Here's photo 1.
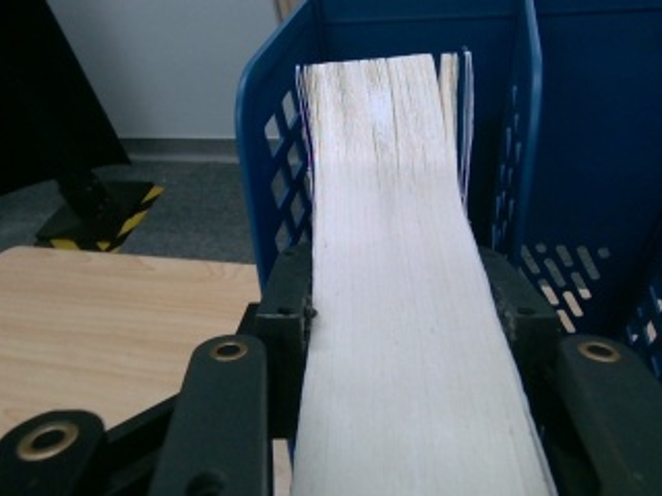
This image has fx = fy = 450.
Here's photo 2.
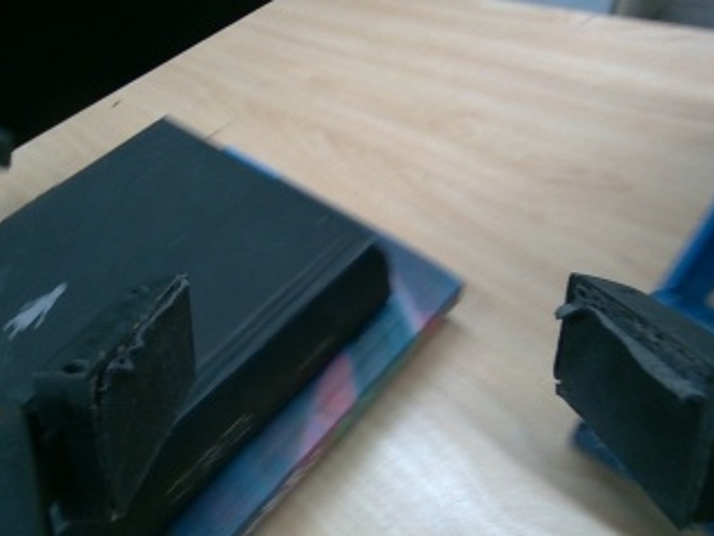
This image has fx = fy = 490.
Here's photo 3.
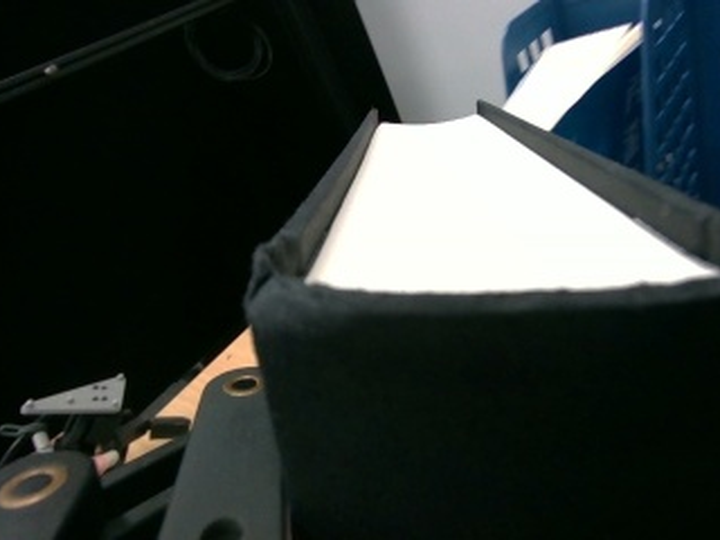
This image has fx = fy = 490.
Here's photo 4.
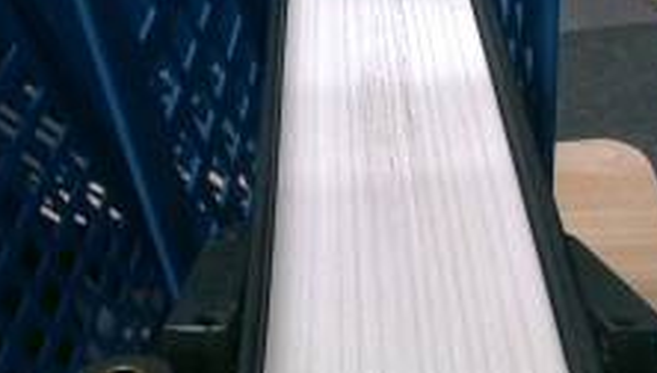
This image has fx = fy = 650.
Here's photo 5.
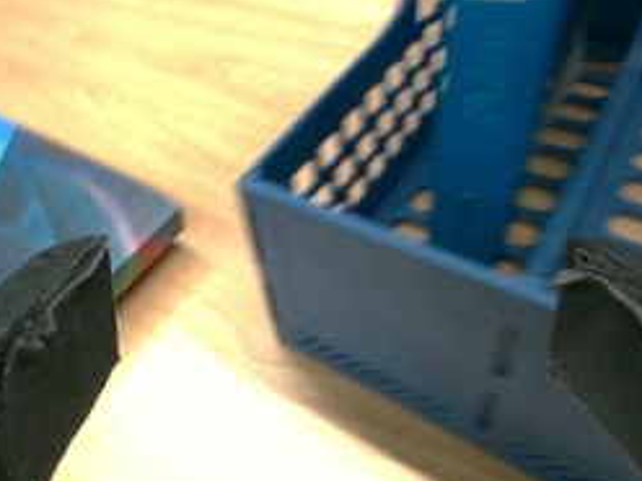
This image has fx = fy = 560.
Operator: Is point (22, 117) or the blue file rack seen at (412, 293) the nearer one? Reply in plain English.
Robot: The closer one is the blue file rack seen at (412, 293).
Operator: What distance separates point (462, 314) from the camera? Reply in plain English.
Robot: The depth is 0.149 meters.
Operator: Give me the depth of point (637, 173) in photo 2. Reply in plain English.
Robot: It's roughly 0.278 meters from the lens.
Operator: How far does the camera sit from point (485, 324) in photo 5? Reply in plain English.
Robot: Approximately 0.146 meters.
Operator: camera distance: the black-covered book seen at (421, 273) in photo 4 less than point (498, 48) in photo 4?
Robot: yes
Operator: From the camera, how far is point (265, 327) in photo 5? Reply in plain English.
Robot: That's 0.234 meters.
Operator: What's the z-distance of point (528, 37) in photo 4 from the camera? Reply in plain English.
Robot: It's 0.116 meters away.
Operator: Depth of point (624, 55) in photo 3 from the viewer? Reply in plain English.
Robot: Somewhere near 0.250 meters.
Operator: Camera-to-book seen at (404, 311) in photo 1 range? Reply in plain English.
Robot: Looks like 0.085 meters.
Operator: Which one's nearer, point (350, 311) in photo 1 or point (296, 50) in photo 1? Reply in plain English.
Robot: It looks like point (350, 311) in photo 1 is nearer.
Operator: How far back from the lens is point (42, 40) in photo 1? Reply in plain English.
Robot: I'd say 1.212 meters.
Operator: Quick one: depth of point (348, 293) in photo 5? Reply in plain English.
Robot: Roughly 0.172 meters from the viewpoint.
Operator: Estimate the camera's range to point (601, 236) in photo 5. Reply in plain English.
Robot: Around 0.248 meters.
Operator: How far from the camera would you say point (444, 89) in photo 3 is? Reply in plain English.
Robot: Point (444, 89) in photo 3 sits about 1.696 meters away.
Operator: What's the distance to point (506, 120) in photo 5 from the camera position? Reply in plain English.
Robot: Close to 0.171 meters.
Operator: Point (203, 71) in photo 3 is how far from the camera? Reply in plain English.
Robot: 1.532 meters or so.
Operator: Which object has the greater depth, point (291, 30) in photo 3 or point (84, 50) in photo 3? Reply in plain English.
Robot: The farther one is point (291, 30) in photo 3.
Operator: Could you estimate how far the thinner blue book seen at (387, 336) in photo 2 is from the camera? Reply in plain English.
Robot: 0.196 meters or so.
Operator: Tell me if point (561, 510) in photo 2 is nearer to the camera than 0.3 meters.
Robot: yes
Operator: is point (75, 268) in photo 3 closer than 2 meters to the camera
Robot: yes
